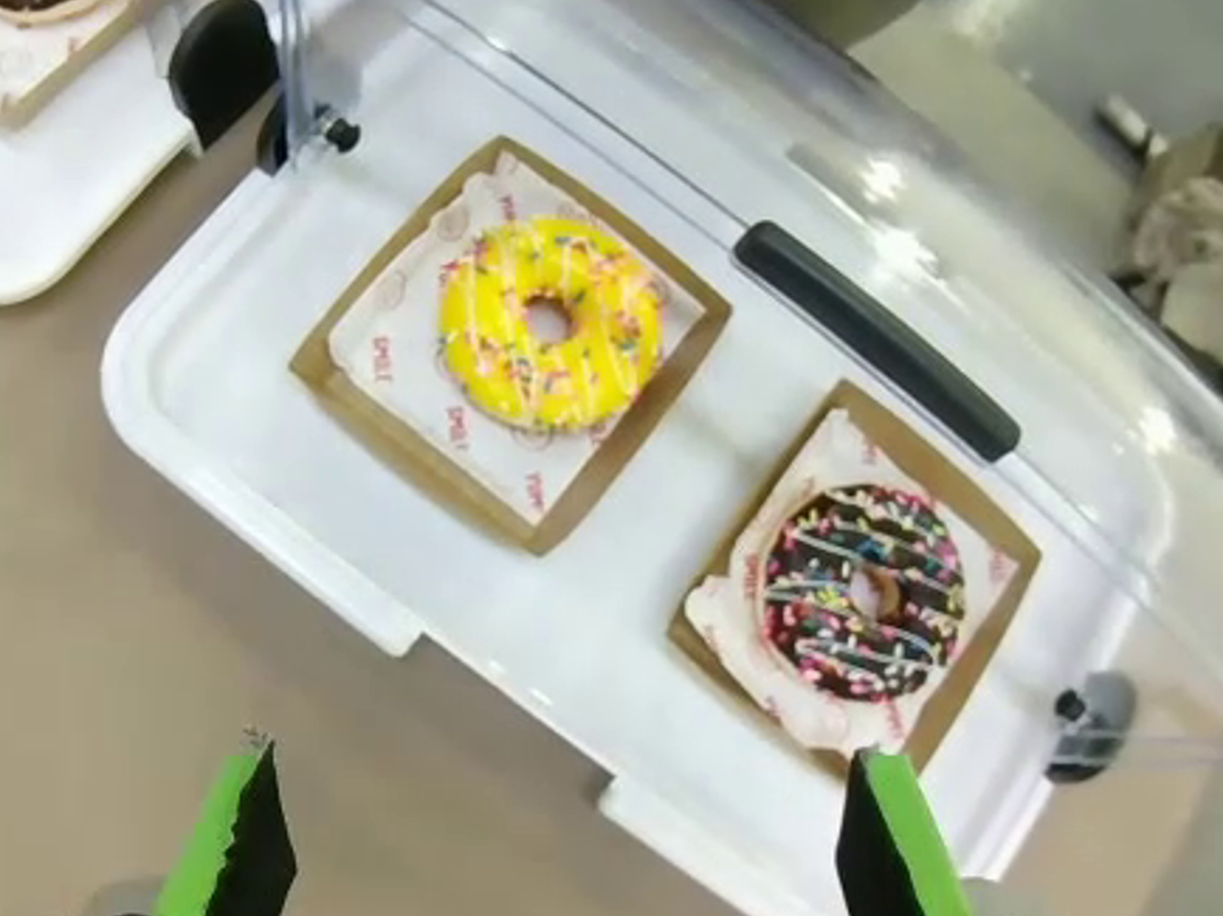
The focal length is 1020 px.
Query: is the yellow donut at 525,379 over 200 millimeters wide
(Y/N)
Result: N
